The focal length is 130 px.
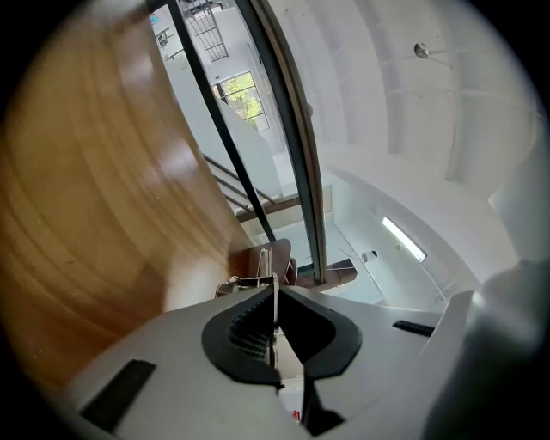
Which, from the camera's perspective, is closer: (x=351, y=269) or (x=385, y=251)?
(x=351, y=269)

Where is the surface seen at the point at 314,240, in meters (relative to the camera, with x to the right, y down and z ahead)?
(0.190, 0.088, 0.593)

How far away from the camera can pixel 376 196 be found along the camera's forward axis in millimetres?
1534

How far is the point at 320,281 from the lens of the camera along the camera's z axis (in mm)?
905

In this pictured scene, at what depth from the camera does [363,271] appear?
8.446ft

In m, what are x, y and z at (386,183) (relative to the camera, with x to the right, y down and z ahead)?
(1.605, -0.549, 1.493)

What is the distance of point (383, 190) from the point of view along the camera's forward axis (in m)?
1.40

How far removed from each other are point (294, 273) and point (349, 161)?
2925 mm

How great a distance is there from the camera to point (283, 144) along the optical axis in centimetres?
643.7

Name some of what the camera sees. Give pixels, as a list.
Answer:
- tabletop (87, 215)

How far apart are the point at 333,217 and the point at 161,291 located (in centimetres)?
433.4

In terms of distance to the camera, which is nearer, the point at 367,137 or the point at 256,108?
the point at 367,137

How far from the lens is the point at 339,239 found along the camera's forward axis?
3.47m

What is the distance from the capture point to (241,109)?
5.03m

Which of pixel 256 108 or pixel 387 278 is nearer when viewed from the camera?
pixel 387 278

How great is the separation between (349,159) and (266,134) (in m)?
5.22

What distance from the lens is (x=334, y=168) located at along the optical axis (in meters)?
2.47

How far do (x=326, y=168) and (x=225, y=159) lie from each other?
2271 millimetres
